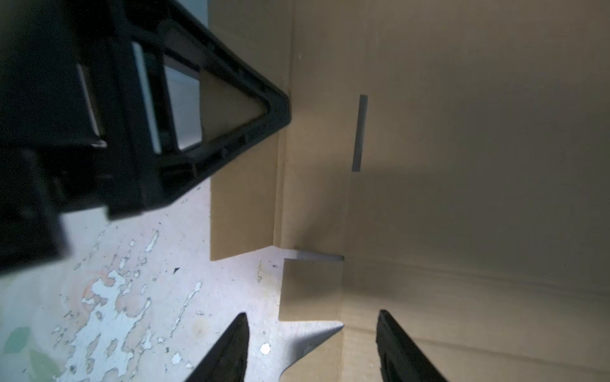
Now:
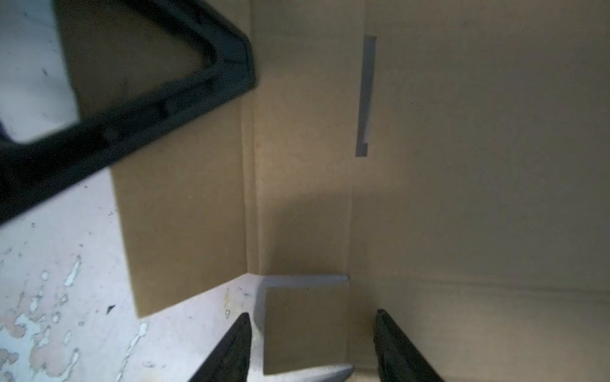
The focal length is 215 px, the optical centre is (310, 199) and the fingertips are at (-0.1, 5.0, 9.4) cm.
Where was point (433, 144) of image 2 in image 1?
[407, 168]
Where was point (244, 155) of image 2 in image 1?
[278, 166]
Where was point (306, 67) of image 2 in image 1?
[322, 114]
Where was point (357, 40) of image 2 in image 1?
[355, 97]
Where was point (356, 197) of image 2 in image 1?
[351, 199]
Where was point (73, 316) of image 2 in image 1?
[149, 273]
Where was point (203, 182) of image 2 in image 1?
[255, 183]
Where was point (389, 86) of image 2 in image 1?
[375, 125]
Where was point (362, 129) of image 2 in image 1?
[356, 153]
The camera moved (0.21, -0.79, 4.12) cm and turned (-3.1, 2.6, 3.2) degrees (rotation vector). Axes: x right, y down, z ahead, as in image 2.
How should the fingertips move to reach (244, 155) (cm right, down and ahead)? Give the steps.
Same point in image 1: (278, 166)
Lens distortion: small, but non-square pixels can throw off triangulation
Depth by eye ≈ 8.8 cm
Right of the camera = (x - centre x) × depth / focal length = (244 - 310) × 8.8 / 215 = -2.7 cm
Down from the camera = (y - centre y) × depth / focal length = (155 - 199) × 8.8 / 215 = -1.8 cm
From the fingertips = (right, down, depth) - fingertips = (-2.7, -1.8, 8.8) - (-0.1, 5.0, 9.4) = (-2.6, -6.8, -0.6) cm
Would the fingertips close on that exact spot? no
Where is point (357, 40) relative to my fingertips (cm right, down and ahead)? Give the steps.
Same point in image 1: (355, 97)
Lens distortion: small
Corrected for the turn = (355, 97) rotated by (3.1, -2.6, -3.2) degrees = (340, 81)
Parallax in y = 81 - 40 = 41 px
Pixels from centre = 81 - 199 = -118 px
Depth = (focal length × move down - pixels from centre × move ahead) / parallax = (215 × (-0.79) - (-118) × 4.12) / 41 = (-169.85 - (-486.16)) / 41 = 316.31 / 41 = 7.7 cm
Right of the camera ≈ 1.7 cm
Down from the camera ≈ -5.3 cm
From the fingertips = (right, down, depth) - fingertips = (1.7, -5.3, 7.7) - (-0.1, 5.0, 9.4) = (1.8, -10.3, -1.7) cm
Would the fingertips close on that exact spot? no
